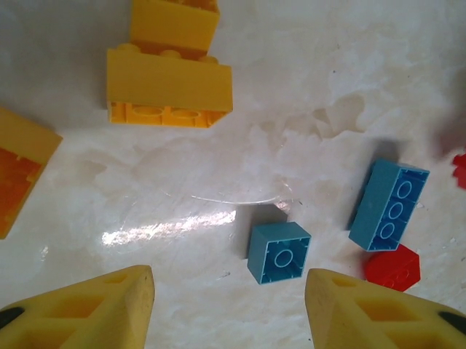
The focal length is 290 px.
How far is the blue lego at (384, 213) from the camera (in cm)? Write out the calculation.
Physical span ~ 6.5 cm
Edge pixels: (371, 251), (402, 165)
Span in pixels = sqrt((402 - 371)**2 + (251 - 165)**2) = 91 px
Depth = focal length * physical span / span in pixels = 290 * 6.5 / 91 = 20.7 cm
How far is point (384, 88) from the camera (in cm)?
18.7
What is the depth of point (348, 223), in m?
0.22
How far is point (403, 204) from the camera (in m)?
0.20
